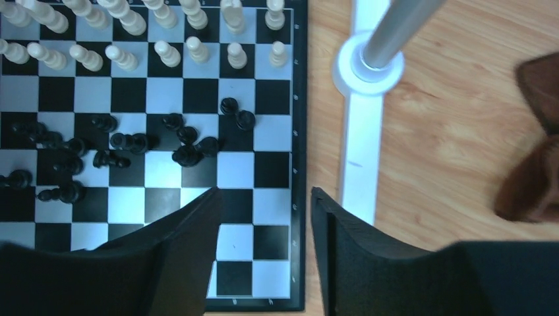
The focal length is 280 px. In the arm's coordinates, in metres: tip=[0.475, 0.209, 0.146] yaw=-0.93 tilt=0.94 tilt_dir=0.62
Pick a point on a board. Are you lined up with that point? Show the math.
Board: pixel (257, 169)
Spot straight below the gripper: (266, 187)
Error right in the image: about -0.008 m
Error up in the image: about 0.016 m
Image right, in the arm's axes = (cos(yaw), sin(yaw)) = (cos(-0.93), sin(-0.93)) = (0.598, -0.802)
Image up, in the arm's axes = (-sin(yaw), cos(yaw)) = (0.802, 0.598)
Move = error right * image right + error up * image up = -0.008 * (0.598, -0.802) + 0.016 * (0.802, 0.598) = (0.008, 0.016) m
Target = tip + move = (0.475, 0.209) + (0.008, 0.016) = (0.483, 0.225) m
Length of the move = sqrt(0.008^2 + 0.016^2) = 0.018 m
Lined up (within 0.02 m)? 0.018 < 0.02, so yes
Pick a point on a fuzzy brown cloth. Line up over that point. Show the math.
Fuzzy brown cloth: pixel (527, 200)
Spot straight below the gripper: (266, 187)
Error right in the image: about 0.232 m
Error up in the image: about -0.012 m
Image right, in the arm's axes = (cos(yaw), sin(yaw)) = (cos(-0.93), sin(-0.93)) = (0.598, -0.802)
Image up, in the arm's axes = (-sin(yaw), cos(yaw)) = (0.802, 0.598)
Move = error right * image right + error up * image up = 0.232 * (0.598, -0.802) + (-0.012) * (0.802, 0.598) = (0.129, -0.193) m
Target = tip + move = (0.475, 0.209) + (0.129, -0.193) = (0.604, 0.016) m
Length of the move = sqrt(0.129^2 + (-0.193)^2) = 0.232 m
Already lined up (within 0.02 m)? 0.232 >= 0.02, so no
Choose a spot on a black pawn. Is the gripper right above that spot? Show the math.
Black pawn: pixel (105, 123)
Spot straight below the gripper: (266, 187)
Error right in the image: about -0.136 m
Error up in the image: about 0.054 m
Image right, in the arm's axes = (cos(yaw), sin(yaw)) = (cos(-0.93), sin(-0.93)) = (0.598, -0.802)
Image up, in the arm's axes = (-sin(yaw), cos(yaw)) = (0.802, 0.598)
Move = error right * image right + error up * image up = -0.136 * (0.598, -0.802) + 0.054 * (0.802, 0.598) = (-0.038, 0.141) m
Target = tip + move = (0.475, 0.209) + (-0.038, 0.141) = (0.437, 0.350) m
Length of the move = sqrt((-0.038)^2 + 0.141^2) = 0.146 m
Lined up (within 0.02 m)? 0.146 >= 0.02, so no
